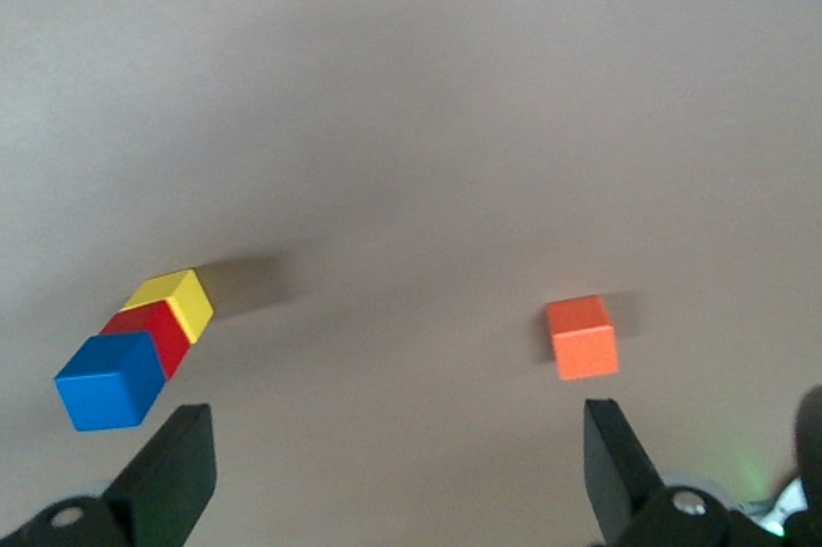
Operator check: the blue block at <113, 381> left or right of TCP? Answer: Left.
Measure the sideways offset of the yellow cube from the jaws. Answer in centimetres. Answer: Left 21.0 centimeters.
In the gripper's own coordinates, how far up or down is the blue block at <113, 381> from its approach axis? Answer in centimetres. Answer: Down 11.1 centimeters.
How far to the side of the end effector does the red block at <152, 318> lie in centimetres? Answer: Left 21.5 centimeters.
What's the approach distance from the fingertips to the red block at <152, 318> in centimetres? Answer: Roughly 32.9 centimeters.
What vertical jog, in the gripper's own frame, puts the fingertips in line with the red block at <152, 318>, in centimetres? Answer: Down 8.7 centimeters.
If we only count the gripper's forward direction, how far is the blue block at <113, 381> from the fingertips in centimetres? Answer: Roughly 26.4 centimeters.
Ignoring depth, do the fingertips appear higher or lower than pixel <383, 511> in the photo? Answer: Higher.
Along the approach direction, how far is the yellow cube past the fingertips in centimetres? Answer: Roughly 36.9 centimeters.
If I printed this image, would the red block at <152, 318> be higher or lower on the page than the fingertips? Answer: Higher.
